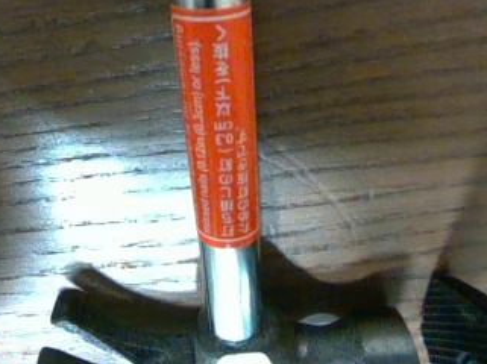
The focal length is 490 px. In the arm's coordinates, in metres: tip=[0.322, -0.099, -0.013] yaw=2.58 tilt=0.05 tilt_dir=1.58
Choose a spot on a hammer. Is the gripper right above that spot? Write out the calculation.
Hammer: at (225, 352)
Spot straight below the gripper: (191, 318)
Offset right in the image ≈ 0.006 m
Offset up in the image ≈ 0.002 m
Image right, in the arm's axes = (cos(yaw), sin(yaw)) = (cos(2.58), sin(2.58)) = (-0.846, 0.533)
Image up, in the arm's axes = (-sin(yaw), cos(yaw)) = (-0.533, -0.846)
Move = offset right · image right + offset up · image up = 0.006 · (-0.846, 0.533) + 0.002 · (-0.533, -0.846) = (-0.006, 0.002) m
New position = tip + move = (0.322, -0.099) + (-0.006, 0.002) = (0.316, -0.097) m
Distance to move = √((-0.006)² + 0.002²) = 0.006 m
Lined up (within 0.02 m)? 0.006 < 0.02, so yes
